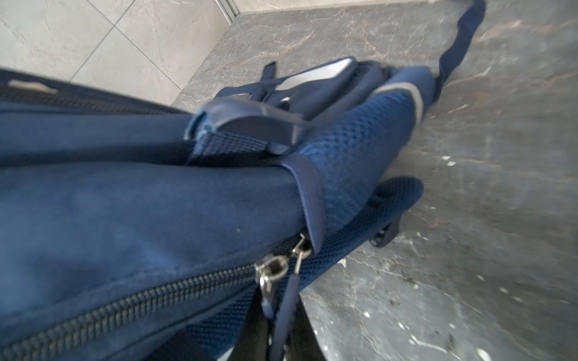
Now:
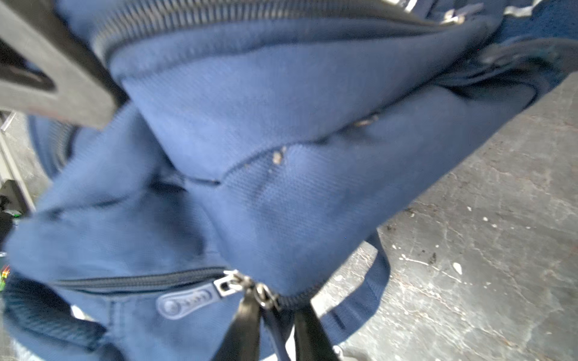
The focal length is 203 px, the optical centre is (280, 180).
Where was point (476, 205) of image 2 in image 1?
[487, 273]
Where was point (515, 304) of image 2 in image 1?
out of view
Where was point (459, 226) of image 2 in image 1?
[474, 300]
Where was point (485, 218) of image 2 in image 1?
[503, 290]
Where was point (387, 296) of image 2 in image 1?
out of view
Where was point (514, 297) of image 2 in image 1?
out of view
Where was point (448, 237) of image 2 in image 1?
[463, 314]
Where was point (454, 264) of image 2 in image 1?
[479, 352]
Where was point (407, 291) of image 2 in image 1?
out of view
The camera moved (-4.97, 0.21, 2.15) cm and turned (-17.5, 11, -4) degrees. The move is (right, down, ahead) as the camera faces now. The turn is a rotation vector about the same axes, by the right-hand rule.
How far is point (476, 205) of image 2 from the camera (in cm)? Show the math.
Same point in image 1: (487, 273)
Lens distortion: small, but non-square pixels can throw off triangulation
Depth by eye ≈ 18.1 cm
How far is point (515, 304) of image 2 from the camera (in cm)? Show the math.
Same point in image 1: out of view, so can't triangulate
Depth by eye ≈ 16.4 cm
